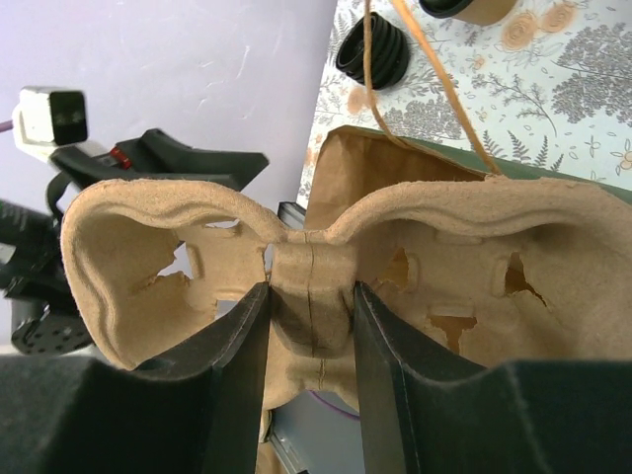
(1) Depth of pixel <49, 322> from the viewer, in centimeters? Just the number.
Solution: 34.4
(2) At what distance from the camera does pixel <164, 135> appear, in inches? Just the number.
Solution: 13.3
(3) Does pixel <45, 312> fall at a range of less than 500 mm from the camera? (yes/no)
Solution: yes
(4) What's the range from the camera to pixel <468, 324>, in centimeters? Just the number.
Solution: 16.4
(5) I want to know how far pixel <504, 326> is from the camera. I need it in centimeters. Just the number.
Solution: 15.7
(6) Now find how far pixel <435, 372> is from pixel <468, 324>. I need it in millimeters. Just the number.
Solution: 107
